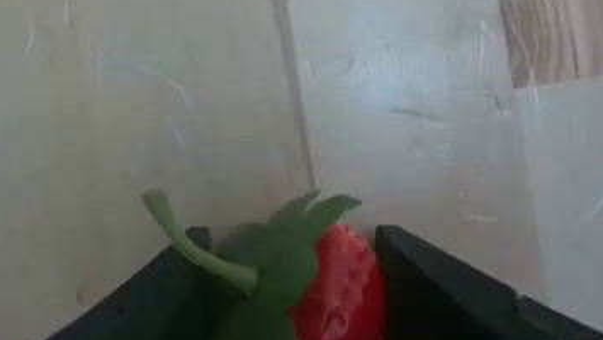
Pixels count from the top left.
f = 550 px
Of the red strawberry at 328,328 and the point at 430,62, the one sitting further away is the point at 430,62.
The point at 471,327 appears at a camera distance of 7.2 centimeters.
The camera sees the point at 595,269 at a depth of 12.2 centimeters.
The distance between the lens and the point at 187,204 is 11.1 centimeters.
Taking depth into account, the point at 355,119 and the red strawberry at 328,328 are 4.3 centimeters apart.
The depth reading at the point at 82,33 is 10.8 centimeters.
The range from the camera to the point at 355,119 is 11.5 centimeters.
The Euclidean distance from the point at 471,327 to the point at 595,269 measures 6.4 centimeters.
